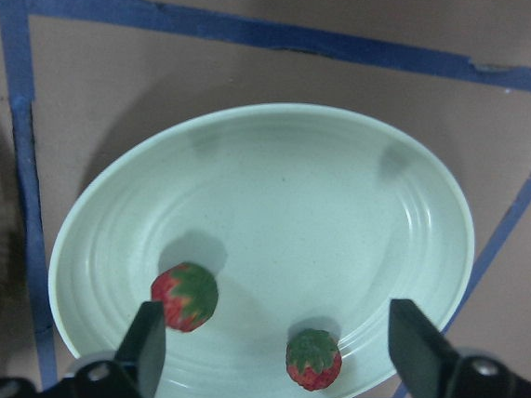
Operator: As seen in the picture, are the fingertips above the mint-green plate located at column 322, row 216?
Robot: no
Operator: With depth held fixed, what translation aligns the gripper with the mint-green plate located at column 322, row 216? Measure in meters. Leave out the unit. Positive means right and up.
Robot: (+0.023, +0.025)
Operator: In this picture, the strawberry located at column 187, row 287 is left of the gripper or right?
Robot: left
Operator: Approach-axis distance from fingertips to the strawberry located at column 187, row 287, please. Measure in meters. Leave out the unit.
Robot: 0.038
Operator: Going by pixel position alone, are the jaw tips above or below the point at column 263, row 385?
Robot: above
